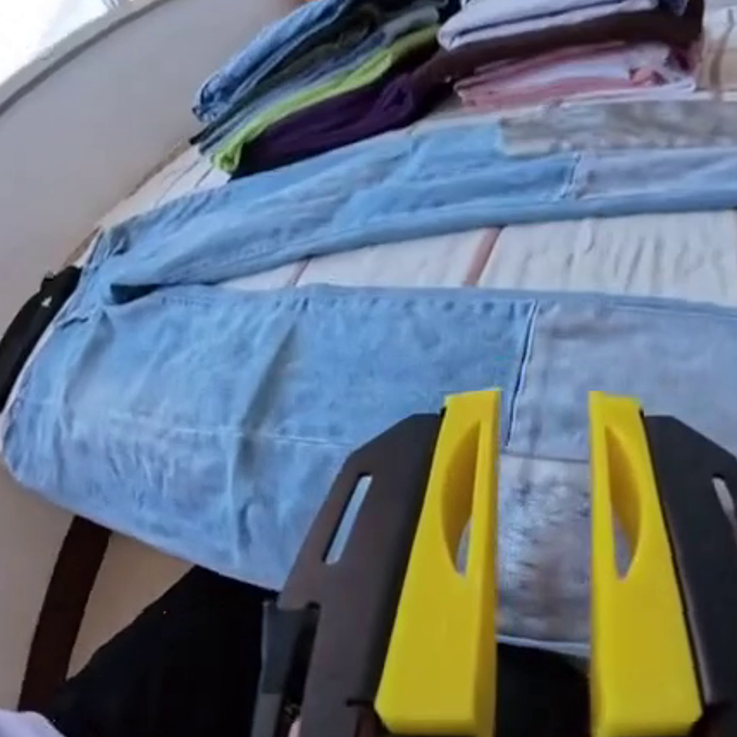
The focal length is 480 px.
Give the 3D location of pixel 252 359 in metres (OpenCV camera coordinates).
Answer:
(-0.100, -0.010, 0.422)

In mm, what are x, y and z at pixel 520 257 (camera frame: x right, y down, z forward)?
(113, -89, 362)

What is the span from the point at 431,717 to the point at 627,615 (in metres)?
0.033

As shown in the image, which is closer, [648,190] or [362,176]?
[648,190]

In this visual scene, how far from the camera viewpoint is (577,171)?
1.281 ft

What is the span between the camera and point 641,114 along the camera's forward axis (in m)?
0.398

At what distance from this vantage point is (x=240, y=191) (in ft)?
2.546

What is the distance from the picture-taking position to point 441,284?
15.16 inches

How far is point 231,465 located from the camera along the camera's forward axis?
384 mm

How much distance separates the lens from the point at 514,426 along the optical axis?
26.0 centimetres

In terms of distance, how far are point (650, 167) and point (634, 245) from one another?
0.106 metres

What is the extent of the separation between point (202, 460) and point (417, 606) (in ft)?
1.226

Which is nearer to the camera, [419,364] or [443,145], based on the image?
[419,364]

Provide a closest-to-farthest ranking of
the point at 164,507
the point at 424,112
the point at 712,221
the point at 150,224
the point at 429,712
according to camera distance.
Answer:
the point at 429,712 < the point at 712,221 < the point at 164,507 < the point at 424,112 < the point at 150,224

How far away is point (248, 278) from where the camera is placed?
54.7 cm

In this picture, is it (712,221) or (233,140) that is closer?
(712,221)

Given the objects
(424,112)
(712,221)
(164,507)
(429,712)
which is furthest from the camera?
(424,112)

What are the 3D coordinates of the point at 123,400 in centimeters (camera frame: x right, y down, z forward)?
(-27.3, 2.4, 52.0)

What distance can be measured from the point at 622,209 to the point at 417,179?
0.231 m

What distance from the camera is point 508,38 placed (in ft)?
1.689

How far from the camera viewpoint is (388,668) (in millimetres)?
62

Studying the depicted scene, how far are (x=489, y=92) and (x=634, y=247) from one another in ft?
1.319

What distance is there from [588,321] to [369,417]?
0.511ft
